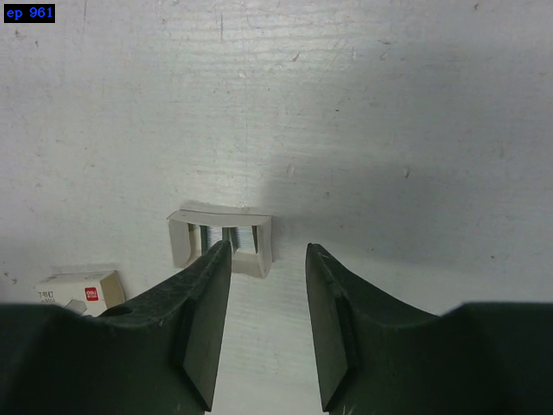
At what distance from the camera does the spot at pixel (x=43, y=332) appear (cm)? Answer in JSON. {"estimate_cm": 3.2}
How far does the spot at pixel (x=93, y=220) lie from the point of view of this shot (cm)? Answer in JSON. {"estimate_cm": 20.3}
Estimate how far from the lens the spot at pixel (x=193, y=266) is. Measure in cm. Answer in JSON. {"estimate_cm": 11.0}
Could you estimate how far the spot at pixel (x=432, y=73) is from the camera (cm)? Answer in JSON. {"estimate_cm": 13.8}
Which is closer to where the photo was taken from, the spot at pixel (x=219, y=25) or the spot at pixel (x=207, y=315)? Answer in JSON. {"estimate": "spot at pixel (x=207, y=315)"}
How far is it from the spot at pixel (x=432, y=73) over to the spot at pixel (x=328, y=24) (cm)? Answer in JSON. {"estimate_cm": 4.7}
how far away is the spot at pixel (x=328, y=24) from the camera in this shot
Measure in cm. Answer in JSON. {"estimate_cm": 14.0}
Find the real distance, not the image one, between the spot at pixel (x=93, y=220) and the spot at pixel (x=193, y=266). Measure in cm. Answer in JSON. {"estimate_cm": 12.5}
